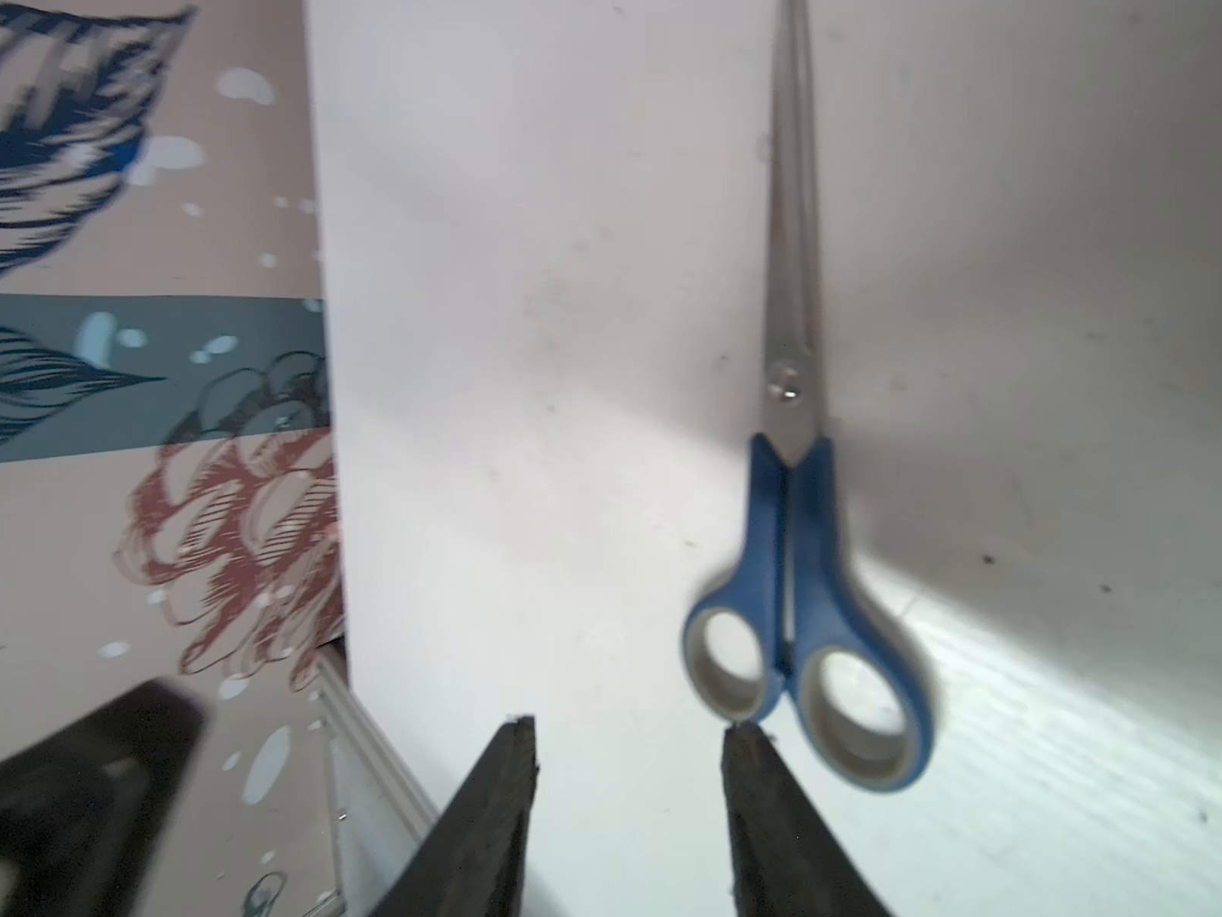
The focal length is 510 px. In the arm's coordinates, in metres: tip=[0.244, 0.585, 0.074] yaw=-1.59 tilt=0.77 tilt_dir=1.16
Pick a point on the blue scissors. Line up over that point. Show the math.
Blue scissors: at (801, 556)
Going straight down, the gripper lands at: (751, 637)
Gap right in the picture ≈ 0.012 m
Gap up in the picture ≈ 0.025 m
Picture right, in the arm's axes = (cos(yaw), sin(yaw)) = (cos(-1.59), sin(-1.59)) = (-0.019, -1.000)
Picture up, in the arm's axes = (-sin(yaw), cos(yaw)) = (1.000, -0.019)
Move = gap right × picture right + gap up × picture up = 0.012 × (-0.019, -1.000) + 0.025 × (1.000, -0.019) = (0.025, -0.012) m
New position = tip + move = (0.244, 0.585) + (0.025, -0.012) = (0.269, 0.573) m
Length of the move = √(0.025² + (-0.012)²) = 0.028 m
Lined up before the move (within 0.02 m)? 0.028 ≥ 0.02, so no
